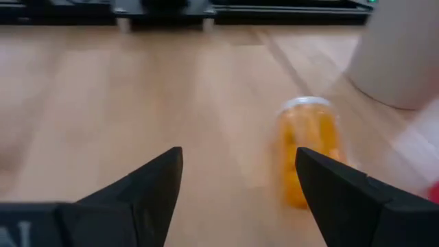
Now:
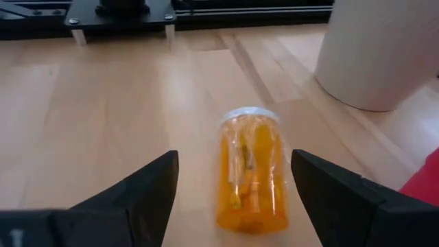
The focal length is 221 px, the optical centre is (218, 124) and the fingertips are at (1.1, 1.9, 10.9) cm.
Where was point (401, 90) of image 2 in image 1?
[434, 89]
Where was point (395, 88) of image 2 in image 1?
[429, 87]
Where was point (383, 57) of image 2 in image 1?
[422, 57]
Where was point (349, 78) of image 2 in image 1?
[384, 77]
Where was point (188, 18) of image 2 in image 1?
[225, 13]
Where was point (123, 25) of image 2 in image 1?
[165, 16]
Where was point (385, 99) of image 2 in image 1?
[417, 97]
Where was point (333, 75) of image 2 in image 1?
[366, 72]
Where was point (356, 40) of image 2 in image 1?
[396, 40]
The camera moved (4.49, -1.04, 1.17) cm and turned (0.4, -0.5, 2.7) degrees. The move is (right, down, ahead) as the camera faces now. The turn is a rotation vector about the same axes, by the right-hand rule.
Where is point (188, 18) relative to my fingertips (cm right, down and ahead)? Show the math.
Match in image 1: (225, 13)
Lens distortion: small
Without the rotation = (225, 13) rotated by (-0.4, 0.5, -2.7) degrees = (222, 15)
Shift in x = 222 - 188 = 34 px
Pixels from centre = 222 - 218 = 4 px
Depth = (focal length · move right - pixels from centre · move ahead) / shift = (221 · 4.49 - 4 · 1.17) / 34 = (992.29 - 4.68) / 34 = 987.61 / 34 = 29.0 cm
Right of the camera = (x - centre x) · depth / focal length = (188 - 218) · 29.0 / 221 = -3.9 cm
Down from the camera = (y - centre y) · depth / focal length = (18 - 124) · 29.0 / 221 = -13.9 cm
Offset = (right, down, depth) - fingertips = (-3.9, -13.9, 29.0) - (1.1, 1.9, 10.9) = (-5.0, -15.8, 18.1) cm
Would the fingertips close on that exact spot? no
